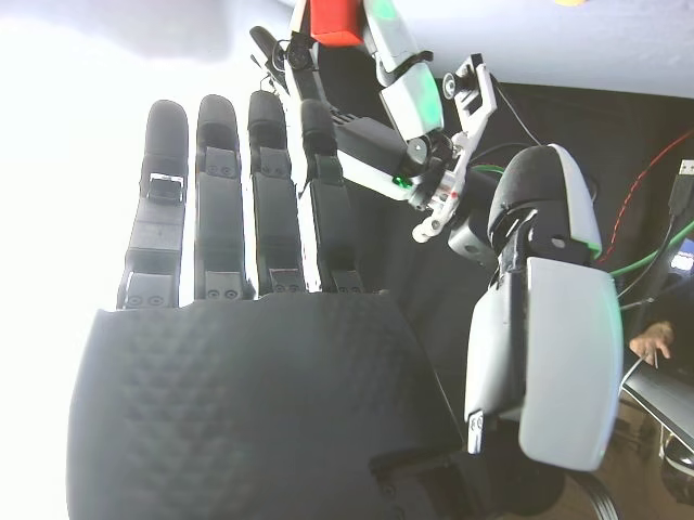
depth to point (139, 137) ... 421 millimetres
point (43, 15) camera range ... 313 millimetres
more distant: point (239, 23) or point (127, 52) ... Point (239, 23)
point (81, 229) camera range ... 406 millimetres
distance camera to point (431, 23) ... 445 millimetres
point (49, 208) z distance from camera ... 374 millimetres
